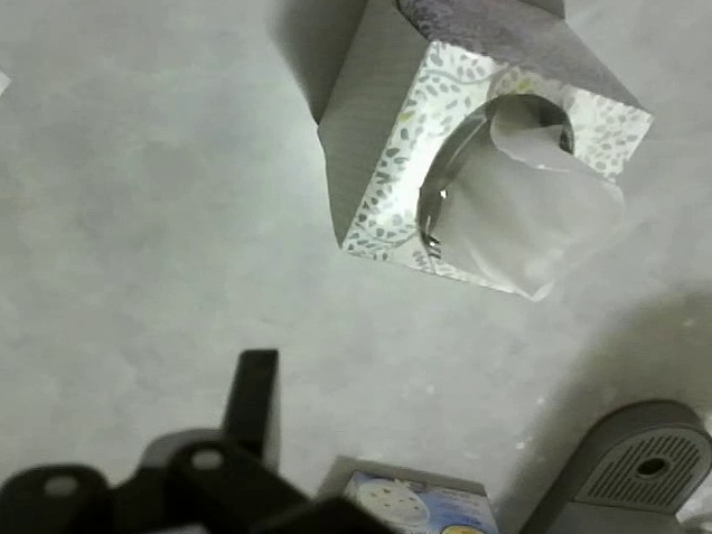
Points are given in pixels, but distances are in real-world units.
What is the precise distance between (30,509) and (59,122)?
43.0 centimetres

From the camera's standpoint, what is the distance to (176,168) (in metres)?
0.515

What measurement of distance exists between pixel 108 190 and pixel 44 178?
0.039 m

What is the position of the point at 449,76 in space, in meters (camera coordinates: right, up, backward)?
(0.040, 0.081, -0.354)

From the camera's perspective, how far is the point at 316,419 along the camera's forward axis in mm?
654

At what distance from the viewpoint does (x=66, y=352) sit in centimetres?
59.4

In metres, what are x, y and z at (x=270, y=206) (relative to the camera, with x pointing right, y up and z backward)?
(-0.056, 0.039, -0.536)

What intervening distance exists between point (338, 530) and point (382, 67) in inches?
13.21

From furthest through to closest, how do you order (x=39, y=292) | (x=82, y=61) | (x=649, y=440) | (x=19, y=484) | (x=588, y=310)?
(x=649, y=440) > (x=588, y=310) > (x=39, y=292) > (x=82, y=61) > (x=19, y=484)

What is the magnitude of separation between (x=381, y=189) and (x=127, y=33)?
188 mm

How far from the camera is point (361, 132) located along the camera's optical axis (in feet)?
1.354

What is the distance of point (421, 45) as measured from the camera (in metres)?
0.356

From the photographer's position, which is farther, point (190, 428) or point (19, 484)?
point (190, 428)

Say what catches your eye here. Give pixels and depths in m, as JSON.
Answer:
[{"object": "tissue", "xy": [531, 216], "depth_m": 0.359}]

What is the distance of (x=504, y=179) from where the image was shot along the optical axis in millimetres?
367

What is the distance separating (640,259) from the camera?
58.6cm

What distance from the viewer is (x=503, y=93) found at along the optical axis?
36.1 centimetres

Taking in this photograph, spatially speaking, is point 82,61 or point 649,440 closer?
point 82,61
